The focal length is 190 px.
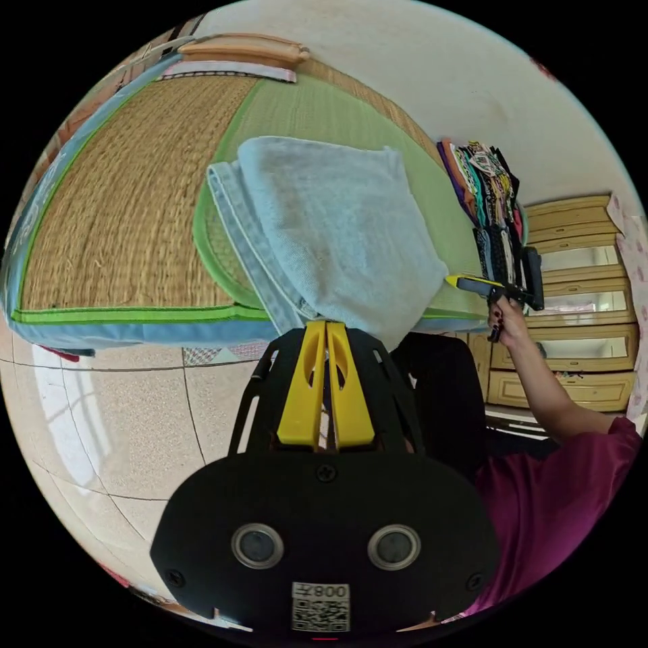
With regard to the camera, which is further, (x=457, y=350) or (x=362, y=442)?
(x=457, y=350)

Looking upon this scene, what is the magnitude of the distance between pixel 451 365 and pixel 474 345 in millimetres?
2006

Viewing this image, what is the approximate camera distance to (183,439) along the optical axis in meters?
0.772

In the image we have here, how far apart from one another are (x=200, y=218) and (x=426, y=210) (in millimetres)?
701

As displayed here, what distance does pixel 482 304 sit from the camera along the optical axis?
811mm

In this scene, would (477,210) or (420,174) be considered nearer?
(420,174)

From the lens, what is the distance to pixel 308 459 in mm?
51

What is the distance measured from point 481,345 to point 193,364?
2782mm

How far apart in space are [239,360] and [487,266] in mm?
1553

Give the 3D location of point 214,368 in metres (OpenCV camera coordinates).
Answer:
(-0.604, 0.206, 0.896)

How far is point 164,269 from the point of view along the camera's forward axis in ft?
0.666

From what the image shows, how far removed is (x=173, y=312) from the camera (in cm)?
21.3

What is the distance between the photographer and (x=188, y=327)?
23.0cm

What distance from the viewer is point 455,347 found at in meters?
0.568

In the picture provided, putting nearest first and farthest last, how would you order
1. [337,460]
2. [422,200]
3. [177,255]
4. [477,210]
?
[337,460]
[177,255]
[422,200]
[477,210]

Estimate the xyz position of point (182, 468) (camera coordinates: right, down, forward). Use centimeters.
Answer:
(-86.0, 82.1, 73.8)

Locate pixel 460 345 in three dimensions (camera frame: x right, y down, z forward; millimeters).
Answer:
(472, 56, 576)

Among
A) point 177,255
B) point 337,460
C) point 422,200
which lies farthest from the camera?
point 422,200

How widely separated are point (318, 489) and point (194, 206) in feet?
1.189

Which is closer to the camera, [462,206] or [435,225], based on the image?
[435,225]

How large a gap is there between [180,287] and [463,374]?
0.731 metres

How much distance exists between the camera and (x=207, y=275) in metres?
0.232

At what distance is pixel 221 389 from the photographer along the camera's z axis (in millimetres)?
906
